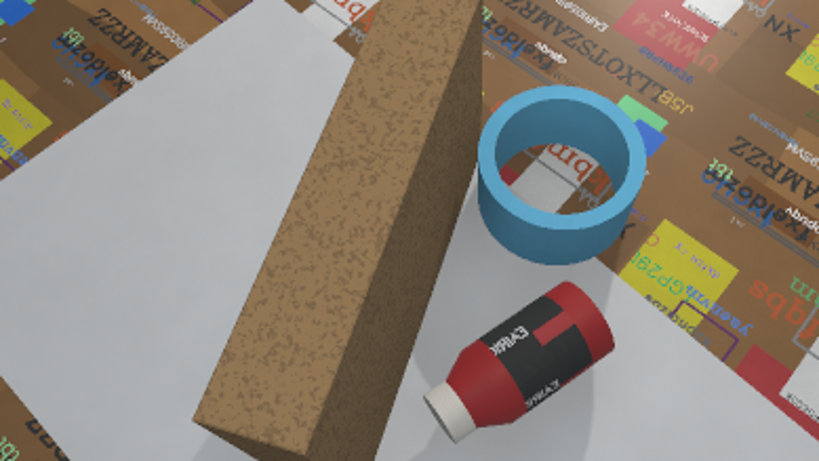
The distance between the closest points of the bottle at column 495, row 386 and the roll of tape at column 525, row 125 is 0.02 meters.
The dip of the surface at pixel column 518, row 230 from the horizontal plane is 89 deg.
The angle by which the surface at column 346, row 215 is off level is 0 deg.
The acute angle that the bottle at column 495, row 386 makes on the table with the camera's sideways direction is 33 deg.
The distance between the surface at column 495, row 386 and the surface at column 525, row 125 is 0.17 meters.
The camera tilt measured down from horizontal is 63 deg.
